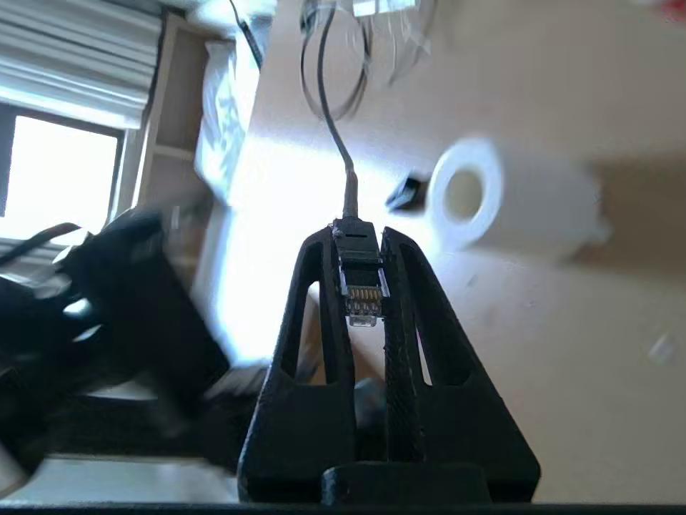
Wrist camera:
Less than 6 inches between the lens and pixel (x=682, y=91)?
No.

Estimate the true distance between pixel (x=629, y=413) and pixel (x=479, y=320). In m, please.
0.136 meters.

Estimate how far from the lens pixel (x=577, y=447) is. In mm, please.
321 millimeters.

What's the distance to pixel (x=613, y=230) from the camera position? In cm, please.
31.9 centimeters.

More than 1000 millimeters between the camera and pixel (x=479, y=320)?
No.

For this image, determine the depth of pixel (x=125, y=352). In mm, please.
236 millimeters.

